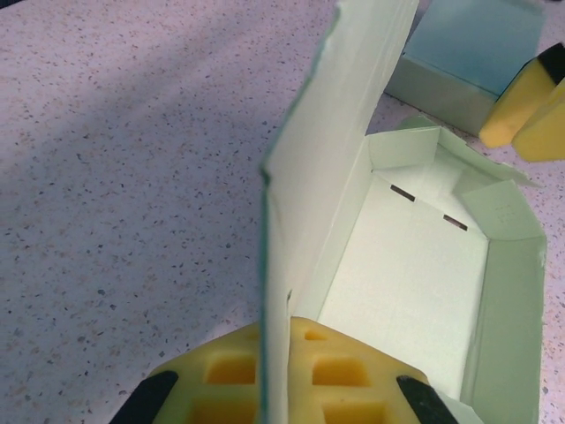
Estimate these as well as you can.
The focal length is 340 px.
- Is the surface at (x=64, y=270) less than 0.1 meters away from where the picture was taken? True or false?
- false
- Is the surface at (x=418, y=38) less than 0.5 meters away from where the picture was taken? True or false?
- true
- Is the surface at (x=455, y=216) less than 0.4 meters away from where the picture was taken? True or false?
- true
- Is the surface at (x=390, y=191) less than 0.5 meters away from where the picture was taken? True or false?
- true
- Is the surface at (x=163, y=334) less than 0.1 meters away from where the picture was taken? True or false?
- false
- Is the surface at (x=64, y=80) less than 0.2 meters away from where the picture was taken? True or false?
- false
